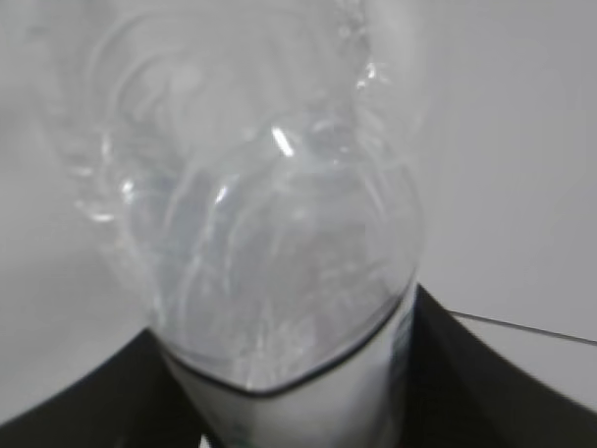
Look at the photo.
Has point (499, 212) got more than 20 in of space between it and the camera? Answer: nope
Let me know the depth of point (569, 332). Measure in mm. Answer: The depth is 294 mm.
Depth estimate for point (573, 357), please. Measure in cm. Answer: Its depth is about 29.6 cm.
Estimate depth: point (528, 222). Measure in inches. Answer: Its depth is about 11.6 in.
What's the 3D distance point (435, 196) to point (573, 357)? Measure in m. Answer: Best guess: 0.127 m.
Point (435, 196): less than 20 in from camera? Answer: yep
